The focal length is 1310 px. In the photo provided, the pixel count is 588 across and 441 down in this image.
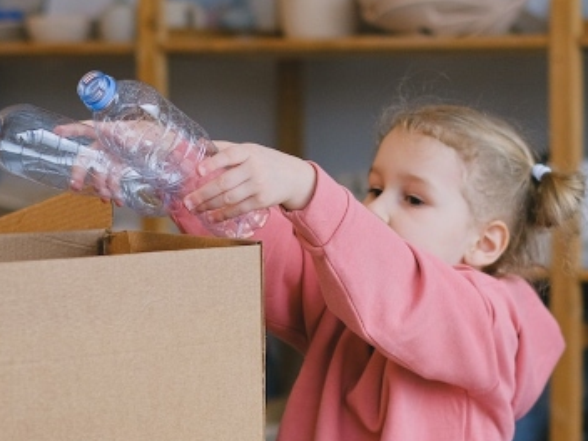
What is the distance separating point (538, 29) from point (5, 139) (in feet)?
6.05

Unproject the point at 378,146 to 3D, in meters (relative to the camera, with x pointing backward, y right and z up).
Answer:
(-1.65, 0.11, 0.09)

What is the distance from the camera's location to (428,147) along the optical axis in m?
1.52

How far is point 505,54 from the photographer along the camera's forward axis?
9.77 feet

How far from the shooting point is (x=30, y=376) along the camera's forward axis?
2.90 feet

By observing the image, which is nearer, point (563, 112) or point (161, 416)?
point (161, 416)

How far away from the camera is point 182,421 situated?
98cm

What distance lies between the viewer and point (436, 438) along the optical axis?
1.42 metres

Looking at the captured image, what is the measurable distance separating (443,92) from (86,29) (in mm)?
888

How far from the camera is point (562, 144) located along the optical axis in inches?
105

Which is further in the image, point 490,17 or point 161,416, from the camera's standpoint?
point 490,17

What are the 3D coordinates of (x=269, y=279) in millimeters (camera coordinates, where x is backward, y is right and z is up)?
(-1502, -28, -68)

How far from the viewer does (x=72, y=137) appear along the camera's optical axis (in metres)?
1.17

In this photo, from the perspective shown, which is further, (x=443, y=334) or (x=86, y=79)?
(x=443, y=334)

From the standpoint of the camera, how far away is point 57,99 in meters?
3.67

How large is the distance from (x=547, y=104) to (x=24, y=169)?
6.77 feet

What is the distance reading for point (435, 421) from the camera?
1.42 m

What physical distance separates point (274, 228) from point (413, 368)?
271 mm

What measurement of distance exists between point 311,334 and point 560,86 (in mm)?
1303

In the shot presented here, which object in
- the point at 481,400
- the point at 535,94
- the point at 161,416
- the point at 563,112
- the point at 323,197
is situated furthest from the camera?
the point at 535,94

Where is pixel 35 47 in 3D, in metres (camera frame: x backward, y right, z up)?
(-3.18, -0.63, 0.42)

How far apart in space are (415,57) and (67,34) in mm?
850

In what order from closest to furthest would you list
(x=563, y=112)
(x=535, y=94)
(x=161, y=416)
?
1. (x=161, y=416)
2. (x=563, y=112)
3. (x=535, y=94)
